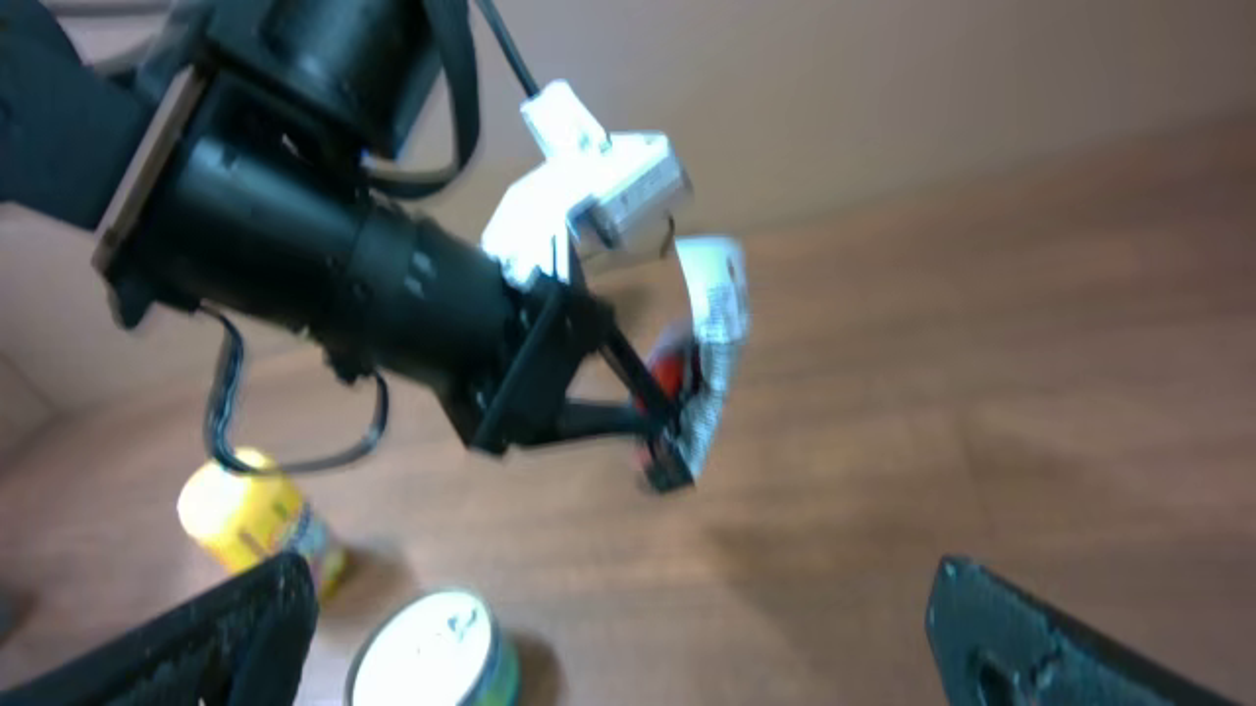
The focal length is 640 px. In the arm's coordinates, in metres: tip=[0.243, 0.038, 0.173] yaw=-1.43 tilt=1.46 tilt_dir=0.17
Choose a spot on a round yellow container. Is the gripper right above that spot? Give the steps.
Round yellow container: pixel (246, 512)
Where the gripper would land: below the image
Offset right in the image ≈ -0.257 m
Offset up in the image ≈ 0.192 m
Image right, in the arm's axes = (cos(yaw), sin(yaw)) = (cos(-1.43), sin(-1.43)) = (0.140, -0.990)
Image up, in the arm's axes = (-sin(yaw), cos(yaw)) = (0.990, 0.140)
Move = offset right · image right + offset up · image up = -0.257 · (0.140, -0.990) + 0.192 · (0.990, 0.140) = (0.154, 0.281) m
Goal = tip + move = (0.243, 0.038) + (0.154, 0.281) = (0.397, 0.319) m
Distance to move = √(0.154² + 0.281²) = 0.320 m
Lined up (within 0.02 m)? 0.320 ≥ 0.02, so no
